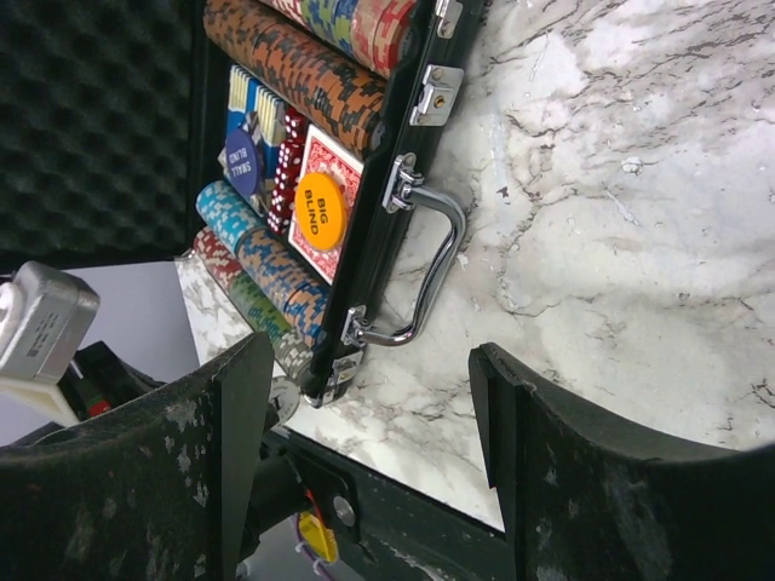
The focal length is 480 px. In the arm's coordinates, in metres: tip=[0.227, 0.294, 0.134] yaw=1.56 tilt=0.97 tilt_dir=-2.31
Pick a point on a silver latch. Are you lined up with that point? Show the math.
Silver latch: pixel (442, 81)
Spot straight below the gripper: (565, 283)
Gap right in the image ~ -0.053 m
Gap up in the image ~ 0.092 m
Image right, in the arm's axes = (cos(yaw), sin(yaw)) = (cos(1.56), sin(1.56)) = (0.011, 1.000)
Image up, in the arm's axes = (-sin(yaw), cos(yaw)) = (-1.000, 0.011)
Move = gap right * image right + gap up * image up = -0.053 * (0.011, 1.000) + 0.092 * (-1.000, 0.011) = (-0.093, -0.052) m
Target = tip + move = (0.227, 0.294) + (-0.093, -0.052) = (0.134, 0.242) m
Distance to move = sqrt((-0.093)**2 + (-0.052)**2) = 0.107 m
Lined up (within 0.02 m)? 0.107 >= 0.02, so no
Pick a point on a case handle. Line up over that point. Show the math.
Case handle: pixel (405, 193)
Spot straight below the gripper: (565, 283)
Gap right in the image ~ -0.072 m
Gap up in the image ~ 0.040 m
Image right, in the arm's axes = (cos(yaw), sin(yaw)) = (cos(1.56), sin(1.56)) = (0.011, 1.000)
Image up, in the arm's axes = (-sin(yaw), cos(yaw)) = (-1.000, 0.011)
Move = gap right * image right + gap up * image up = -0.072 * (0.011, 1.000) + 0.040 * (-1.000, 0.011) = (-0.041, -0.072) m
Target = tip + move = (0.227, 0.294) + (-0.041, -0.072) = (0.186, 0.222) m
Distance to move = sqrt((-0.041)**2 + (-0.072)**2) = 0.083 m
Already lined up (within 0.02 m)? 0.083 >= 0.02, so no
